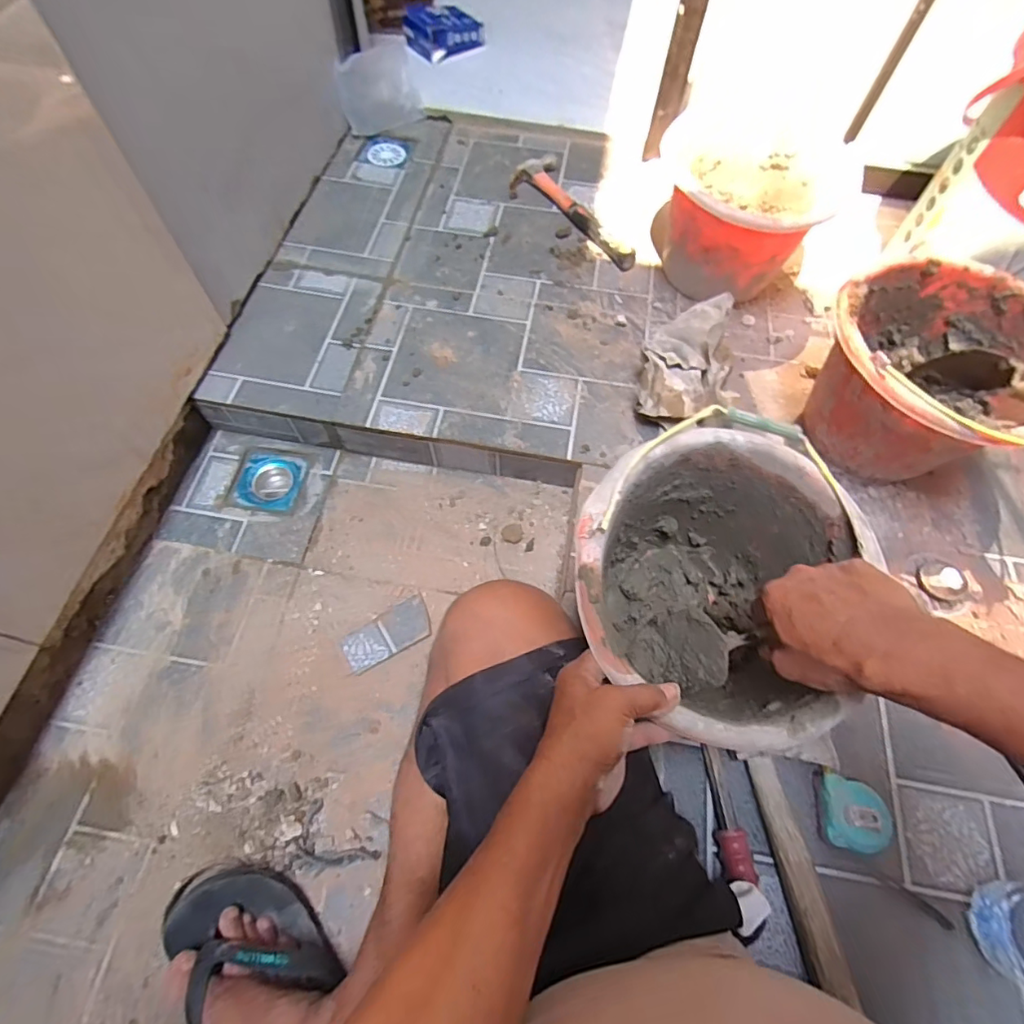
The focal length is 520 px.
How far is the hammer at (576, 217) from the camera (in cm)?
97.9
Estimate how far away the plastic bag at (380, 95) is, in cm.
109.1
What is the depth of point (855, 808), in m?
0.526
